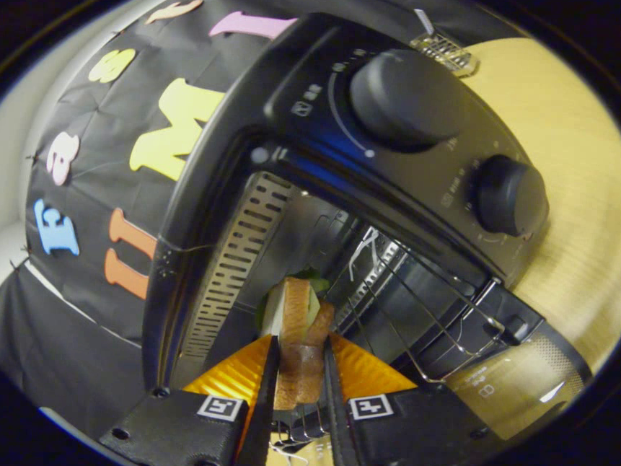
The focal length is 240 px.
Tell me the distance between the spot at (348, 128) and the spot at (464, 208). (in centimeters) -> Close to 5.9 cm.
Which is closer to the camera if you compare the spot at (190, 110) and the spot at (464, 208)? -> I'd say the spot at (464, 208).
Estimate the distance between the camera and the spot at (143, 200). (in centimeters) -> Roughly 55.6 cm from the viewpoint.
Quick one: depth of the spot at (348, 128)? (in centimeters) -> It's 6.9 cm away.
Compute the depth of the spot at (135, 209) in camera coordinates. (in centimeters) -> The depth is 56.2 cm.
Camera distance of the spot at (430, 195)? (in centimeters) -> Its depth is about 7.9 cm.
